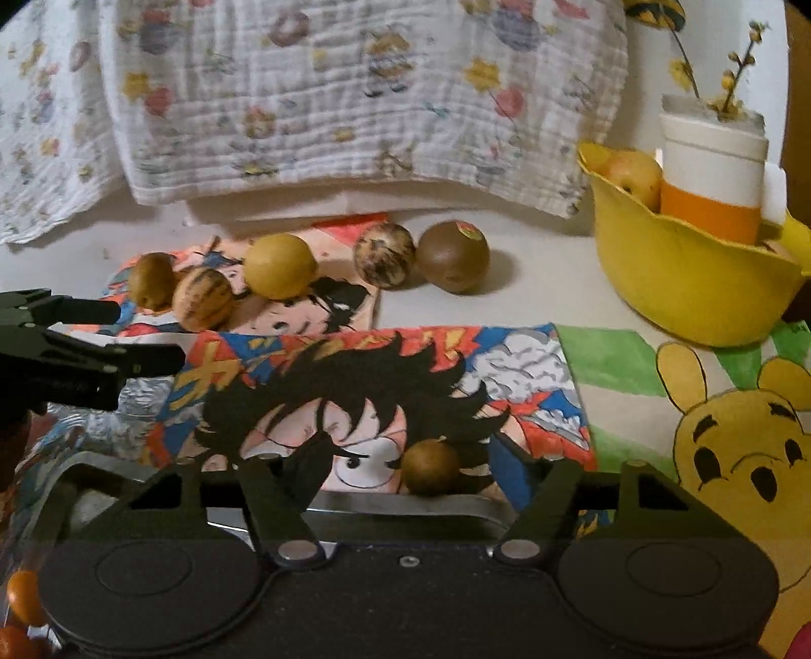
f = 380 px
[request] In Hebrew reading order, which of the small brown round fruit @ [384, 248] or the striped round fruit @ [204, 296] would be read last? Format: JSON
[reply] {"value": "the striped round fruit"}
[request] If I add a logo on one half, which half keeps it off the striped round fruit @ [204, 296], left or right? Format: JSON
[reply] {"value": "right"}
